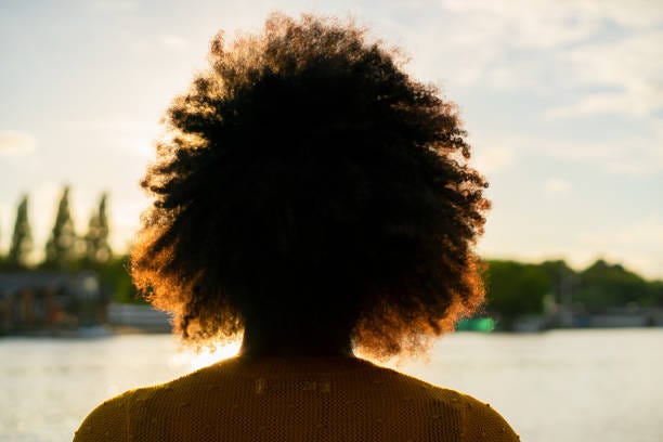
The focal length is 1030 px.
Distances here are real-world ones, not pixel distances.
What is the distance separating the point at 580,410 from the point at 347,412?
36330 mm

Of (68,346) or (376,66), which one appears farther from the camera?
(68,346)

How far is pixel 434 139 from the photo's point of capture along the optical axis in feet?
4.54

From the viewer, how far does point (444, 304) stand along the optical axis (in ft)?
4.51

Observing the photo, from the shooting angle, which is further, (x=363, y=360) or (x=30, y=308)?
(x=30, y=308)

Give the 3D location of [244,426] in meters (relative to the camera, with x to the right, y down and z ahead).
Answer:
(-0.10, 0.23, 1.17)

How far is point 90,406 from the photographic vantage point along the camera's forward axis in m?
35.6

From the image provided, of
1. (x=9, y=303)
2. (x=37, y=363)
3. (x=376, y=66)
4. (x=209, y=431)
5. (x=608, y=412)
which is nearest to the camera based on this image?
(x=209, y=431)

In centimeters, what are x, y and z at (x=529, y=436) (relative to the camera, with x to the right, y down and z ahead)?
(520, 566, 2711)

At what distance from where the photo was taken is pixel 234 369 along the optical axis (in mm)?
1233

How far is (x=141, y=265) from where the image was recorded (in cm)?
148

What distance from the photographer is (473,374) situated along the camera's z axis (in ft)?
172

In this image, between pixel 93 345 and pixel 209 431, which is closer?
pixel 209 431

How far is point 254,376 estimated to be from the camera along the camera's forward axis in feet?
3.98

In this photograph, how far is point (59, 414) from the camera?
3322 cm

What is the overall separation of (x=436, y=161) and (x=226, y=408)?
43 cm

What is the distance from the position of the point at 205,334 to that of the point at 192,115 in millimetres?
330

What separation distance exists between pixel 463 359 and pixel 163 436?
69.5m

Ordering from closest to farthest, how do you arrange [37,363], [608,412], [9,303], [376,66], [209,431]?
1. [209,431]
2. [376,66]
3. [608,412]
4. [37,363]
5. [9,303]

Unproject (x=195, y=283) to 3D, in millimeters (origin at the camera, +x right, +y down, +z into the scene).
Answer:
(-187, 86, 1416)

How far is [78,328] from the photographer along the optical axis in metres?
78.6

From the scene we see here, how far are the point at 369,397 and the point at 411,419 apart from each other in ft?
0.18

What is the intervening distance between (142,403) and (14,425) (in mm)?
30903
